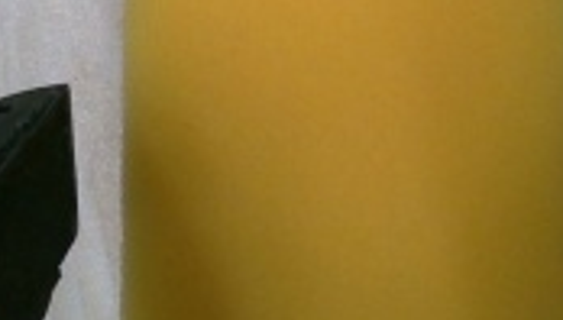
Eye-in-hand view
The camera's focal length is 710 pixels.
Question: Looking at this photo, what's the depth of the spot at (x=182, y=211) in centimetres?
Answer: 11.1 cm

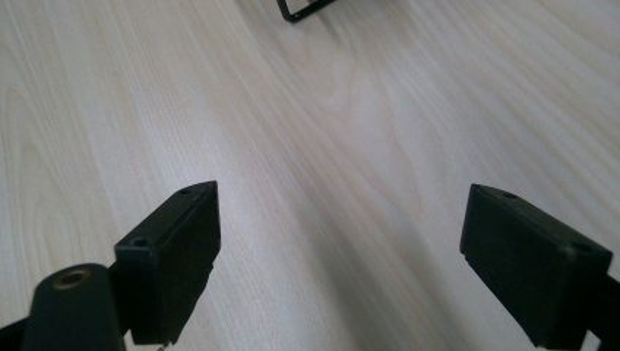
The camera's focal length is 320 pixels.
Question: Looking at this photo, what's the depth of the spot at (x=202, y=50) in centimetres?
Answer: 18.2 cm

